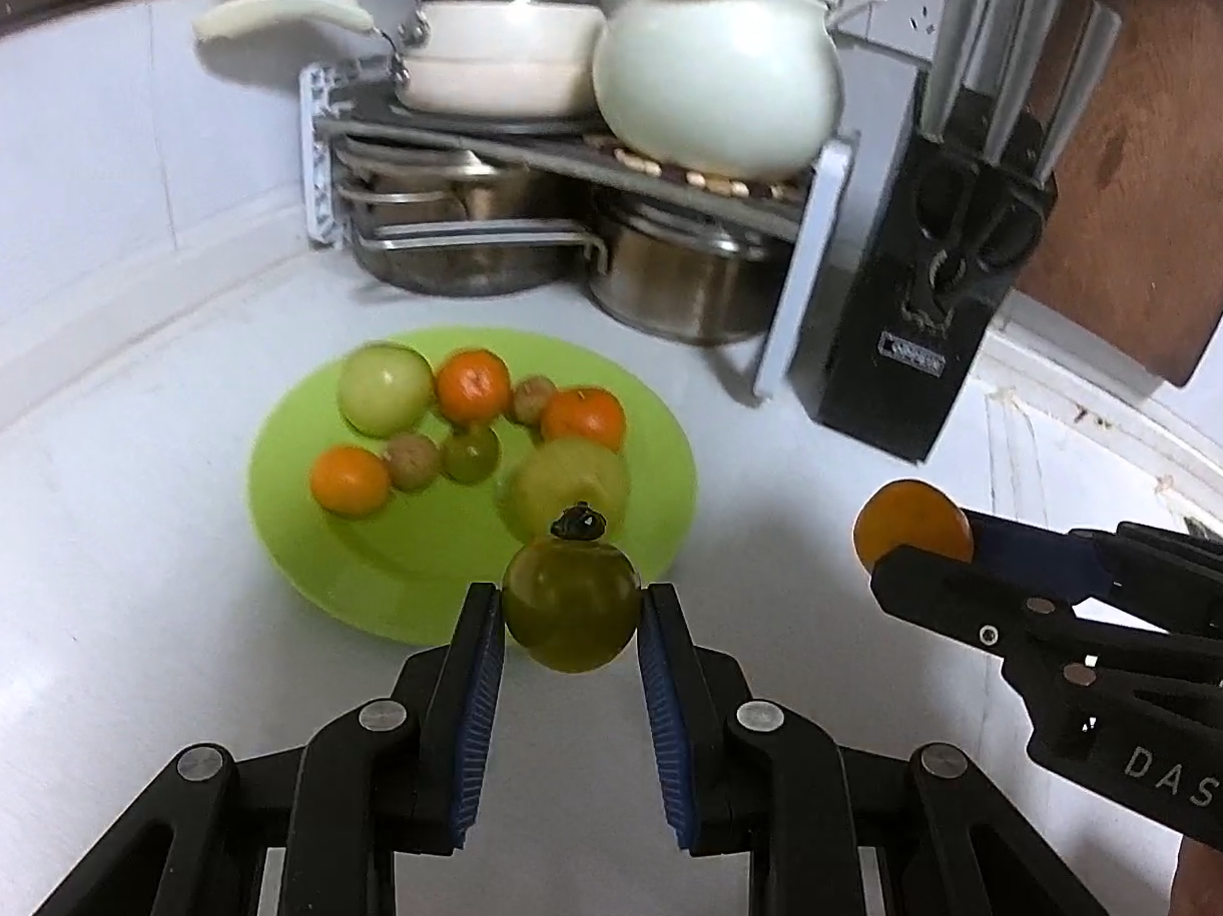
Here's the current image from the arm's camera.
Is the pot rack near (568,166) to the right of the green plate near (338,577) or to the left of it, in the image? Right
In terms of width, is the green tomato near (573,612) smaller than 5 cm? Answer yes or no. Yes
left or right: which way does the black knife block near (929,326) go to reach the white teapot? Left
Toward the pale green fruit near (385,391): must the green tomato near (573,612) shift left or right in the frame? Left
Picture-wise, is the pale green fruit near (385,391) up or down from the white teapot? Down
The black knife block near (929,326) is the goal: which vertical direction on screen gets the pot rack near (568,166) there? Down
If a person carried the pale green fruit near (385,391) to the green tomato near (573,612), would they be moving it farther from the camera or closer to the camera? Closer
Toward the green plate near (338,577) in the image: is the black knife block near (929,326) moved up or down? Down
